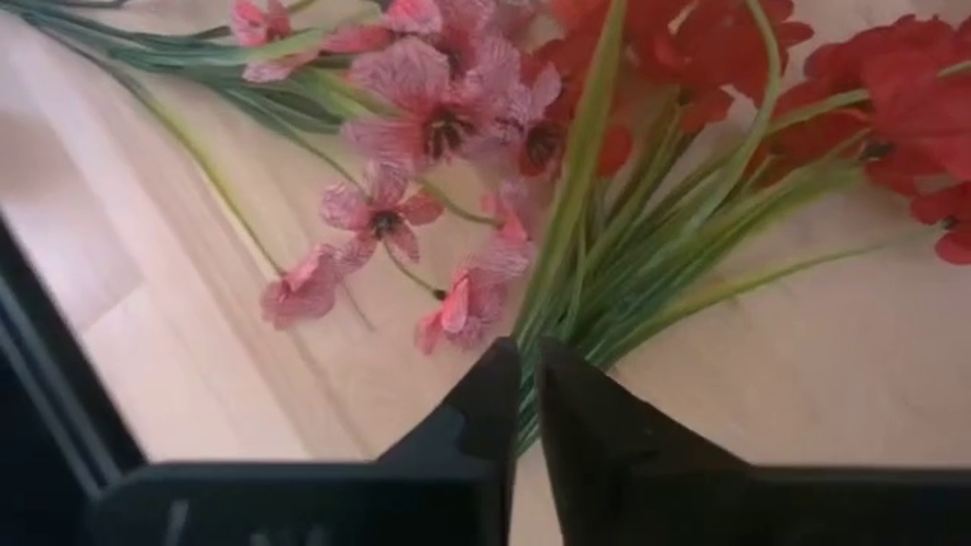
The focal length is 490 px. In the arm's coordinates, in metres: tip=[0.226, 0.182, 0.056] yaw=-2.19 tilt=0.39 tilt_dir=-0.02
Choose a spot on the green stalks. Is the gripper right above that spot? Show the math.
Green stalks: pixel (565, 325)
Where the gripper would land: (557, 319)
Error right in the picture ≈ 0.004 m
Error up in the picture ≈ 0.000 m
Picture right, in the arm's axes = (cos(yaw), sin(yaw)) = (cos(-2.19), sin(-2.19)) = (-0.580, -0.814)
Picture up, in the arm's axes = (-sin(yaw), cos(yaw)) = (0.814, -0.580)
Move = error right · picture right + error up · picture up = 0.004 · (-0.580, -0.814) + 0.000 · (0.814, -0.580) = (-0.002, -0.003) m
New position = tip + move = (0.226, 0.182) + (-0.002, -0.003) = (0.224, 0.179) m
Distance to move = √((-0.002)² + (-0.003)²) = 0.004 m
Lined up (within 0.02 m)? 0.004 < 0.02, so yes
